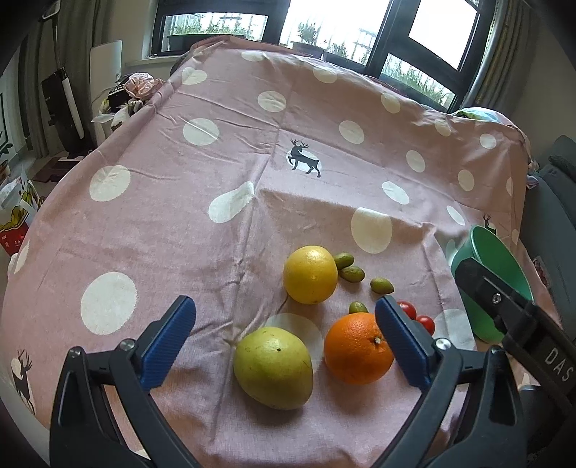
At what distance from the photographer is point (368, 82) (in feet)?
1.597

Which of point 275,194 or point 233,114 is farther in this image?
point 233,114

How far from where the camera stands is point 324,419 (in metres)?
0.123

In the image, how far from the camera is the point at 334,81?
1.524 ft

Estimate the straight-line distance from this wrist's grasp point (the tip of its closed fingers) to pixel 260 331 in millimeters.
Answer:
40

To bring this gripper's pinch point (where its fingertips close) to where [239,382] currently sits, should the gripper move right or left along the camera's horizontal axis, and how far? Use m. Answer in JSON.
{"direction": "left", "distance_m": 0.033}

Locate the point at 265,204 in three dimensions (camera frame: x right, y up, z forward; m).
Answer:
(-0.028, 0.037, 0.261)

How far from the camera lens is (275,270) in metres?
0.222

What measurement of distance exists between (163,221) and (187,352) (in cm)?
16.2

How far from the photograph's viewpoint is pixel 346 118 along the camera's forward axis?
47.4 centimetres

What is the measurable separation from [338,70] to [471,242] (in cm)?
53.8

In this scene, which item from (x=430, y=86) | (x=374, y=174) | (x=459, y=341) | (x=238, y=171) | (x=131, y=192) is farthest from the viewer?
(x=430, y=86)

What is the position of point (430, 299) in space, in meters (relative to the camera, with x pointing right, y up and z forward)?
(0.181, -0.082, 0.231)

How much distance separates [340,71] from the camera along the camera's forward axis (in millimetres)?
476

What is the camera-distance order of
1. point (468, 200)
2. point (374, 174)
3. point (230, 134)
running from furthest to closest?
point (468, 200) > point (374, 174) > point (230, 134)

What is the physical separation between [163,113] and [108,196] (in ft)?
0.650

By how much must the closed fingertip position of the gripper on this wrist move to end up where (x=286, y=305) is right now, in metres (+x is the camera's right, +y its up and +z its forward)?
(-0.002, -0.032, 0.074)

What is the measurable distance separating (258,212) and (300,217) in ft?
0.174

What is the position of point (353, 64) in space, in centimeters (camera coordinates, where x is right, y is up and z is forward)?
(36.1, 95.6, 91.8)

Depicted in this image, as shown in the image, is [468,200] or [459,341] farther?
[468,200]

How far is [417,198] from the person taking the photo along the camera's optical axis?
0.420 meters

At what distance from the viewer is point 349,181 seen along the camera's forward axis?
15.15 inches

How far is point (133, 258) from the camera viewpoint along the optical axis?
7.48 inches

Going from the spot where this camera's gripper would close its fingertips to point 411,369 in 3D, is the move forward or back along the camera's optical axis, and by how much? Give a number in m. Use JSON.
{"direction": "back", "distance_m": 0.066}

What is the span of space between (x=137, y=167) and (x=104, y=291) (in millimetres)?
194

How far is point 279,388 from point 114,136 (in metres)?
0.385

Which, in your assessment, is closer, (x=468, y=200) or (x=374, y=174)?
(x=374, y=174)
